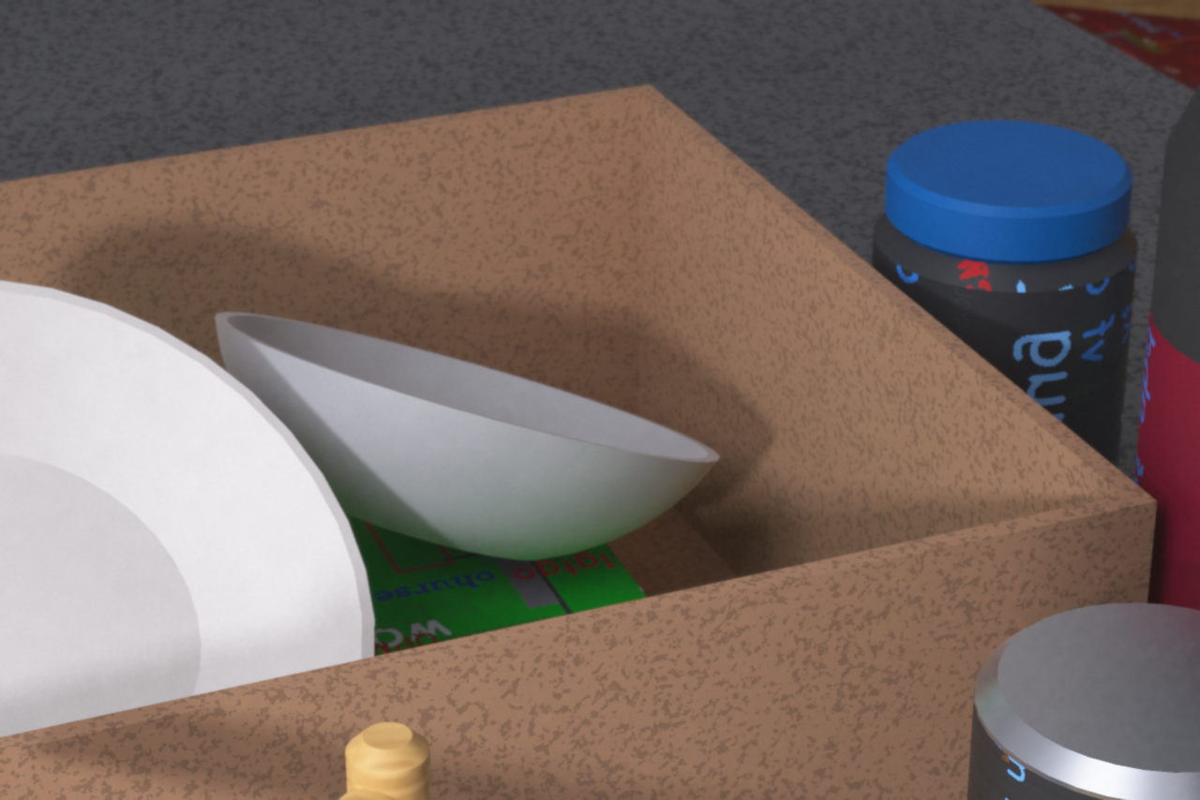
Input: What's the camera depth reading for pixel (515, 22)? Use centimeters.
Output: Pixel (515, 22) sits about 122.5 centimeters away.
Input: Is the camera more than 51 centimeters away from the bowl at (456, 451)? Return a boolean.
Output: True
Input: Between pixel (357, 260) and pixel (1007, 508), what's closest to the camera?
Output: Pixel (1007, 508), by the look of it.
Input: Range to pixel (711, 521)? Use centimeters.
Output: It's about 82.8 centimeters away.
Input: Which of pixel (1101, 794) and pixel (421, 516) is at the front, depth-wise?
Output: It looks like pixel (1101, 794) is nearer.
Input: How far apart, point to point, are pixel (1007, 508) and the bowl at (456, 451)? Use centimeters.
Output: They're about 12.6 centimeters apart.
